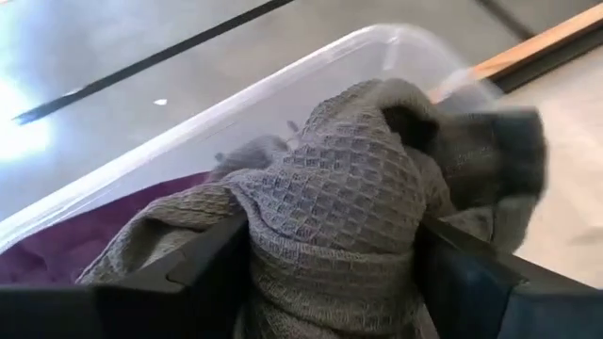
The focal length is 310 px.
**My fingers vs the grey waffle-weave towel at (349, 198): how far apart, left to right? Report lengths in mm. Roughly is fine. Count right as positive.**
+2

